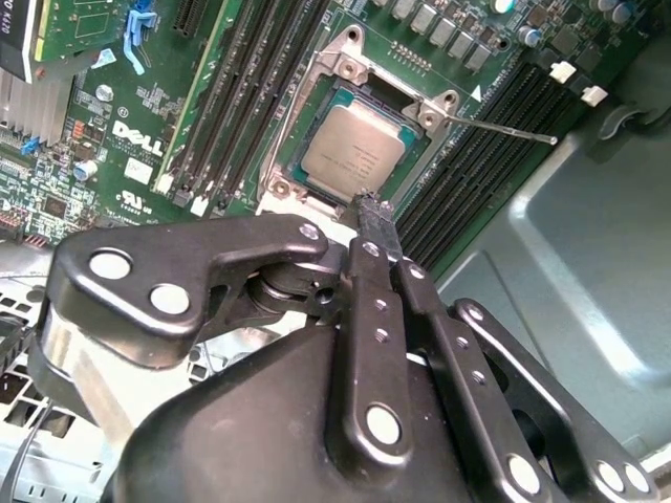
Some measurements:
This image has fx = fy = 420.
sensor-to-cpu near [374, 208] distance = 15.9cm.
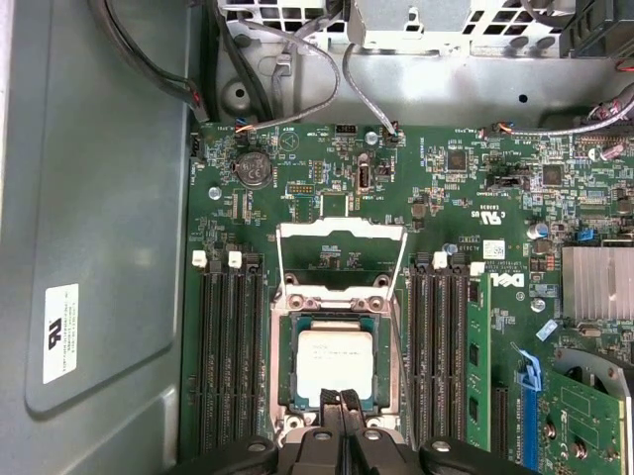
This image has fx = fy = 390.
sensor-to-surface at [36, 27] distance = 11.4cm.
